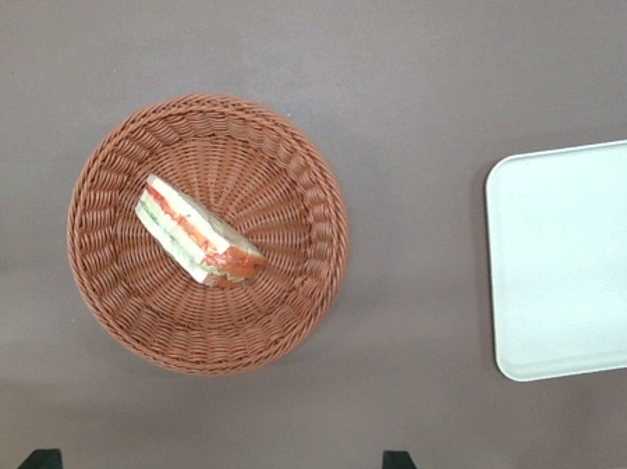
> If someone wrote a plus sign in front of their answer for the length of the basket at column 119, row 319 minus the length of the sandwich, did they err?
no
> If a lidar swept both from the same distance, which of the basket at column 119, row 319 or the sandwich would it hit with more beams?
the basket
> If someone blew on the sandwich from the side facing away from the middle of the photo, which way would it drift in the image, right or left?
right
